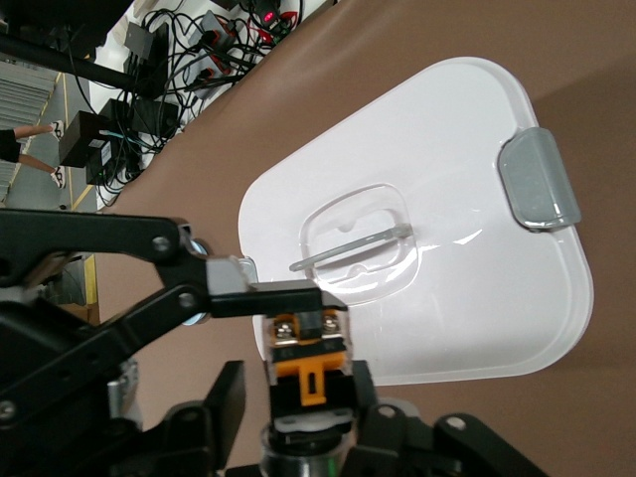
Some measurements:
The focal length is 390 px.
Who is nearer to the camera, the switch at pixel [309, 363] or the point at [460, 136]?
switch at pixel [309, 363]
Who is nearer to the camera, the point at [613, 363] or the point at [491, 246]?
point at [491, 246]
Who is nearer to the camera, the point at [241, 146] or the point at [305, 127]?
point at [305, 127]
Who is nearer to the camera, the point at [426, 288] or the point at [390, 44]?
point at [426, 288]
Estimate, in the real 3D scene, the distance from the point at [241, 146] to the switch at pixel [309, 363]. (in centimetres) Leave out the unit.
63.2
